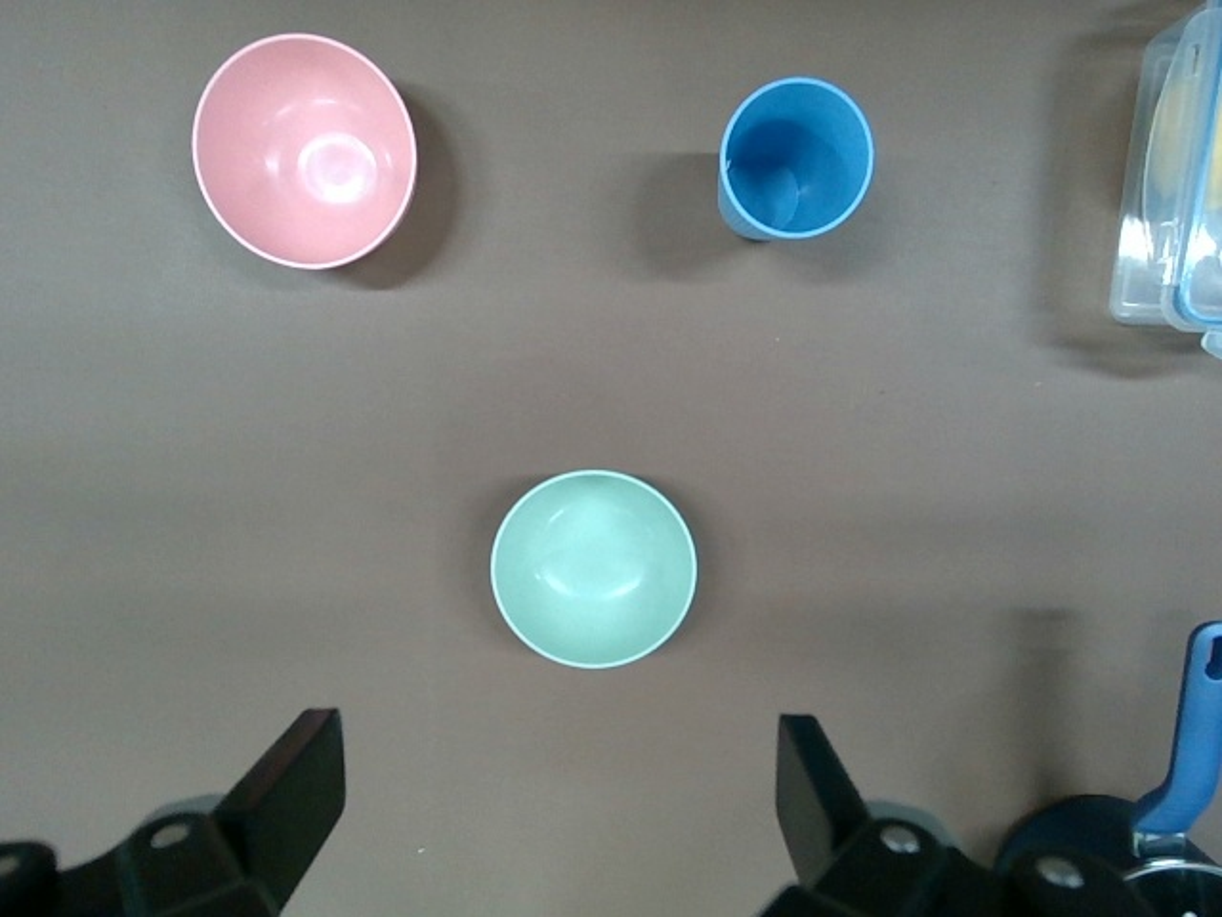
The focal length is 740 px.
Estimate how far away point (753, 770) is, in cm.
56.6
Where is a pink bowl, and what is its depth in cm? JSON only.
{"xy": [302, 138], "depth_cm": 48.3}
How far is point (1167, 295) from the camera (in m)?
0.450
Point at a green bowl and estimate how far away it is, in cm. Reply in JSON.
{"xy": [592, 553], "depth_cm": 53.7}
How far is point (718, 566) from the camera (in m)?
0.541
